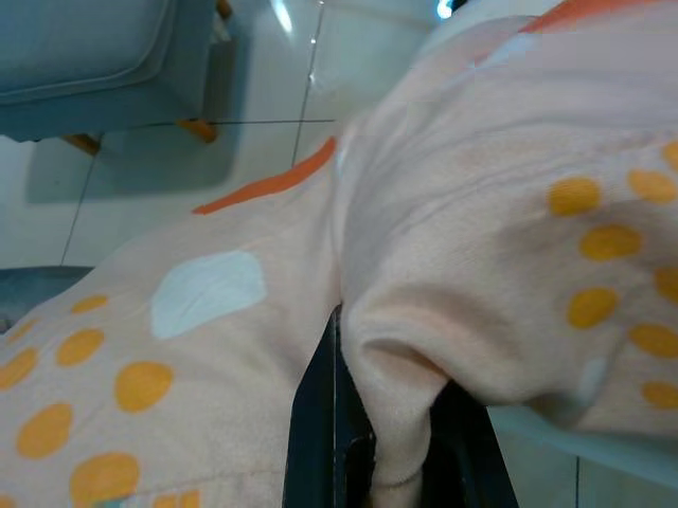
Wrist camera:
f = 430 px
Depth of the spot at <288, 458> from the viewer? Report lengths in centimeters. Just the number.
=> 6.4
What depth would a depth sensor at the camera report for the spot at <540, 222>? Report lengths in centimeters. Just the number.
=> 6.3
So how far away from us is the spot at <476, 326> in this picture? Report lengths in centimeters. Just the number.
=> 6.4
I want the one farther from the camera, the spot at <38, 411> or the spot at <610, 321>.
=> spot at <38, 411>
